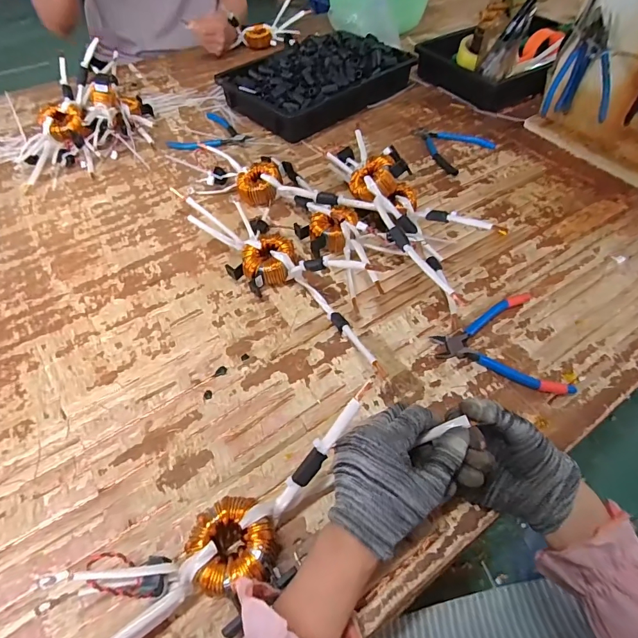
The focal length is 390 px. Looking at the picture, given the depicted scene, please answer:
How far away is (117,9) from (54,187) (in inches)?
26.47

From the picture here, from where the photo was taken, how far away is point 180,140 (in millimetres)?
757

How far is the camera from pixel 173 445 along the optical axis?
40.4 cm

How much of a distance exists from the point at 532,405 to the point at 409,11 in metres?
1.120

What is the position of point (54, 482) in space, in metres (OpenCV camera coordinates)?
(-0.253, 0.156, 0.385)

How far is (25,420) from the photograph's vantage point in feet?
1.388

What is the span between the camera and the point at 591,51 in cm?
63.5

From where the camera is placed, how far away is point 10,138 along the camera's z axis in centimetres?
75.6

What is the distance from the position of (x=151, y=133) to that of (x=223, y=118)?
0.144m

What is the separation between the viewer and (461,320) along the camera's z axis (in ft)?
1.604

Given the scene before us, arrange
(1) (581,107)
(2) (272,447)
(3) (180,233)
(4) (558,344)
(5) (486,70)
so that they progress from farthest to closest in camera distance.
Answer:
1. (5) (486,70)
2. (1) (581,107)
3. (3) (180,233)
4. (4) (558,344)
5. (2) (272,447)

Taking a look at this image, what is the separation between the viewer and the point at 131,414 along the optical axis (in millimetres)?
425

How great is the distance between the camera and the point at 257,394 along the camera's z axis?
0.437 metres

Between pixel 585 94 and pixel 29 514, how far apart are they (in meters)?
0.984

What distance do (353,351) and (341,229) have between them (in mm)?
179

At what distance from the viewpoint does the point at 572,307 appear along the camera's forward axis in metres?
0.501

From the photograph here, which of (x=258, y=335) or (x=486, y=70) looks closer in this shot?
(x=258, y=335)

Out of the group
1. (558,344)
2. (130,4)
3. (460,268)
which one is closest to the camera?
(558,344)

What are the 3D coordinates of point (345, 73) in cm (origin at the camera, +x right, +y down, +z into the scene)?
(5.2, -47.8, 75.4)

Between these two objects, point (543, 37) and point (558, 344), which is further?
point (543, 37)

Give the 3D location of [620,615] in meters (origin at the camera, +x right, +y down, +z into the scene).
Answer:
(0.223, 0.219, 0.295)

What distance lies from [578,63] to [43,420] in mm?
952

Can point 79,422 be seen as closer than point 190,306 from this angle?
Yes
